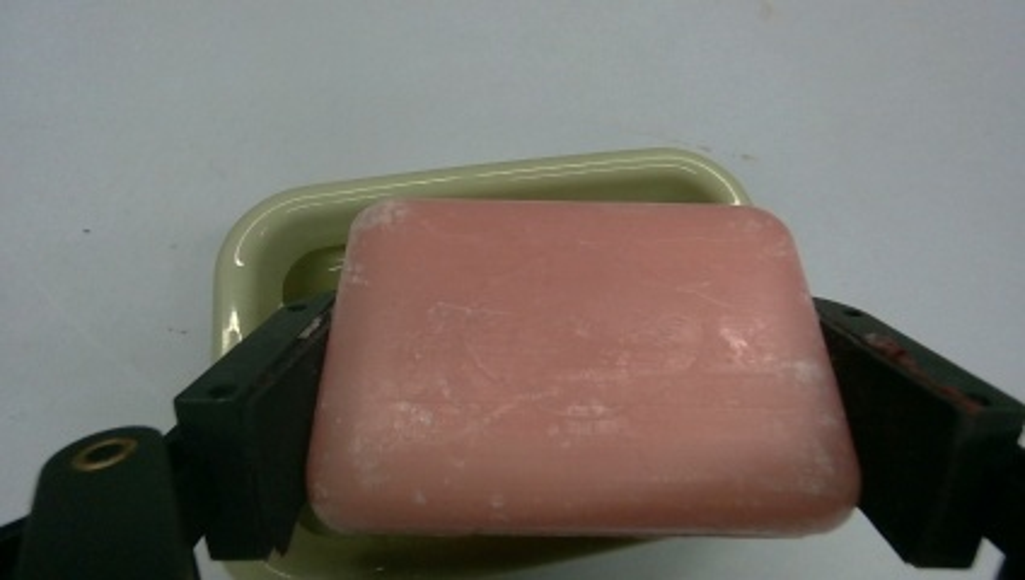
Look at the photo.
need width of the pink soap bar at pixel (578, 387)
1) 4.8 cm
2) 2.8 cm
1) 4.8 cm
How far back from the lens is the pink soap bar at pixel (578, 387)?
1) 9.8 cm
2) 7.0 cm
2) 7.0 cm
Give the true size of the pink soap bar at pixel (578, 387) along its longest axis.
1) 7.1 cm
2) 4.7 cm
1) 7.1 cm
